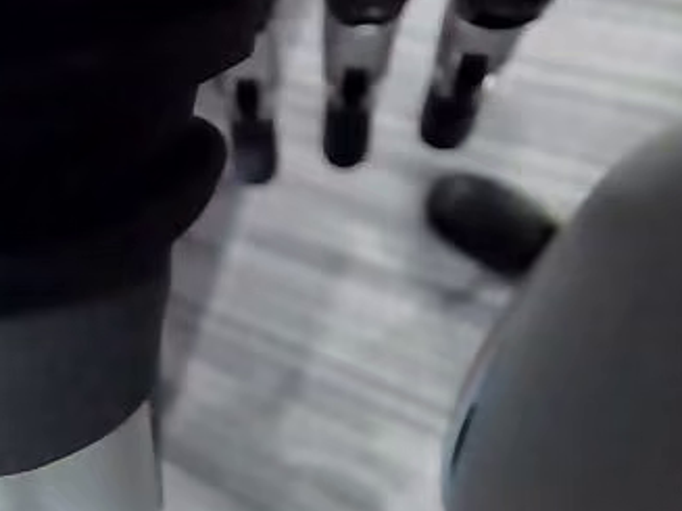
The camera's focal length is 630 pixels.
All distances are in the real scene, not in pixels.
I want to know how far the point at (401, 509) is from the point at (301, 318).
Approximately 19.8 centimeters
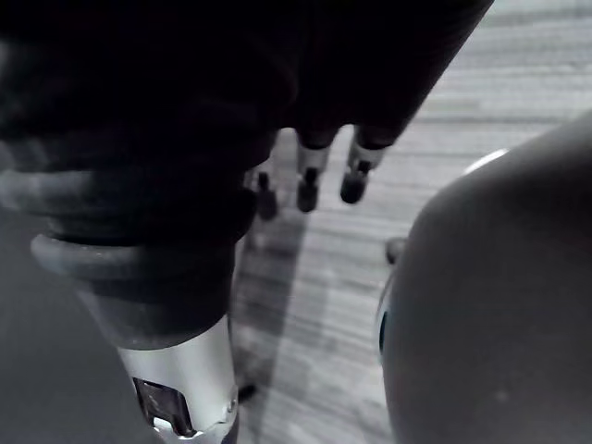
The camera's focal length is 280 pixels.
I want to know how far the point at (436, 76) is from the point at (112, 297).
Approximately 11.7 centimeters
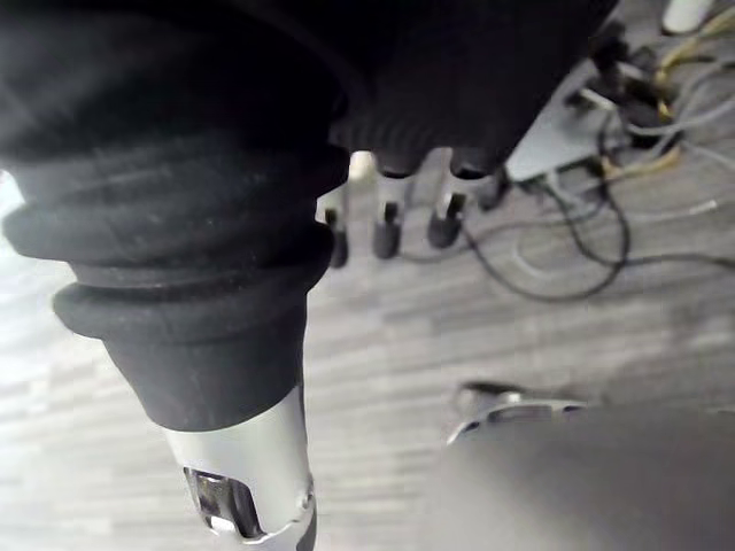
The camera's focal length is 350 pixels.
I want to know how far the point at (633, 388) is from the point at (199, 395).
Approximately 65.7 centimeters
